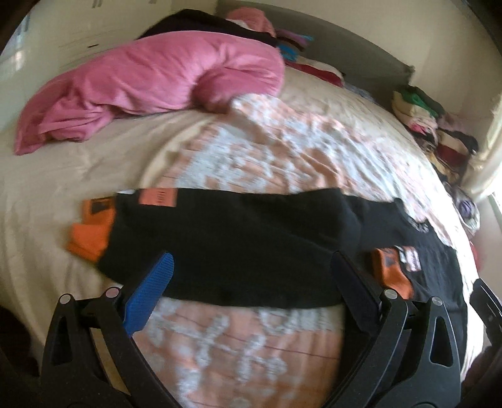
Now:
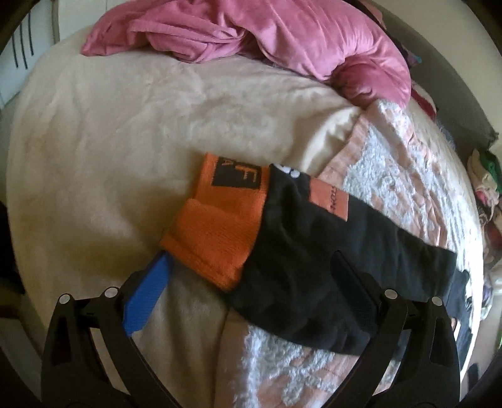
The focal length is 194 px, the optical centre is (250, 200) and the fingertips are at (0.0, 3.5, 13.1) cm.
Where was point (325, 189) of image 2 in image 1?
[153, 192]
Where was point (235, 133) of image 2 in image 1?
[105, 181]
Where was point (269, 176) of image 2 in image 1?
[115, 199]
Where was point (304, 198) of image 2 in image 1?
[135, 203]
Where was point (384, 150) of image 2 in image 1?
[235, 139]
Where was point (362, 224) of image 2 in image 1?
[191, 204]
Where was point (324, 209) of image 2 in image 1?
[151, 205]
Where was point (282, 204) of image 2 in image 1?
[123, 211]
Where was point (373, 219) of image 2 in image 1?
[203, 197]
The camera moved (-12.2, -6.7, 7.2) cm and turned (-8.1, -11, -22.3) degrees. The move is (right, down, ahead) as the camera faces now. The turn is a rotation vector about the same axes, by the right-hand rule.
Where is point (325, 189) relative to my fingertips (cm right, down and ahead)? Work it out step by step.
In image 1: (153, 192)
Lens distortion: too large to triangulate
Depth by eye ~ 15.6 cm
Right of the camera ~ 6.4 cm
Down from the camera ~ -0.9 cm
Offset = (right, down, depth) - fingertips = (6.4, -0.9, 15.6) - (0.0, 3.5, 13.1) = (6.4, -4.4, 2.5) cm
Would the fingertips close on that exact spot? no
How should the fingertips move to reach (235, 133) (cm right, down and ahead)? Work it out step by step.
In image 1: (105, 181)
Lens distortion: too large to triangulate
Depth by eye ~ 17.2 cm
Right of the camera ~ -1.4 cm
Down from the camera ~ -6.2 cm
Offset = (right, down, depth) - fingertips = (-1.4, -6.2, 17.2) - (0.0, 3.5, 13.1) = (-1.4, -9.7, 4.1) cm
Would the fingertips close on that exact spot? no
